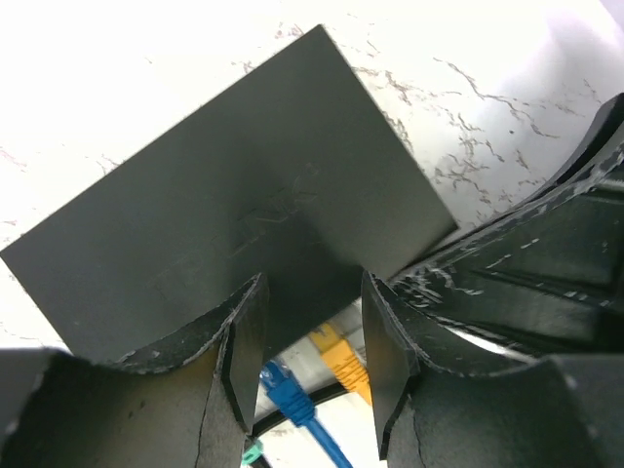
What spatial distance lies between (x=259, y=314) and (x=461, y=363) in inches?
2.88

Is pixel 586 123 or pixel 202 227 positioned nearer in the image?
pixel 202 227

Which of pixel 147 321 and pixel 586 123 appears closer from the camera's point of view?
pixel 147 321

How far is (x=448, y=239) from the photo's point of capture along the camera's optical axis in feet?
0.572

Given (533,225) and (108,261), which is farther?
(108,261)

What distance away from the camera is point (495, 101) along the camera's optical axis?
0.581ft

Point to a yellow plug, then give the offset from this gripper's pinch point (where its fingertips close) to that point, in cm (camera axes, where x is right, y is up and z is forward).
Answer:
(341,362), offset (1.2, -3.7, 1.8)

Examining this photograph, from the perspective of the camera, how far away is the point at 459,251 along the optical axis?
0.141 meters

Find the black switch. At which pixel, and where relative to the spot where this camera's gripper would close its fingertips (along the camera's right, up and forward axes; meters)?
[244, 195], offset (-0.027, 0.034, 0.003)

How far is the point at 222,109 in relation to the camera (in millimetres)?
150

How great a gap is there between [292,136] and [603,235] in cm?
11.4

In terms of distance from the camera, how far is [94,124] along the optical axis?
0.174 metres

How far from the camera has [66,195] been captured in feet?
0.575

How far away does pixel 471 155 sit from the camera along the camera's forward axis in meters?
0.178

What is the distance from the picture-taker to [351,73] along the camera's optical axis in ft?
0.502

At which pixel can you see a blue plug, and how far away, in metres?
(283, 385), 0.168 metres

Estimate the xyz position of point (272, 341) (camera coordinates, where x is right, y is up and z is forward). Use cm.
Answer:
(-1.8, -4.3, 15.5)

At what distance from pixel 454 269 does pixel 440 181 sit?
0.053 m

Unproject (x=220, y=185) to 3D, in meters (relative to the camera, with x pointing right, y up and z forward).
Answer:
(-0.038, 0.020, 0.151)

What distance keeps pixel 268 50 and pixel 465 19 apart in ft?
0.302
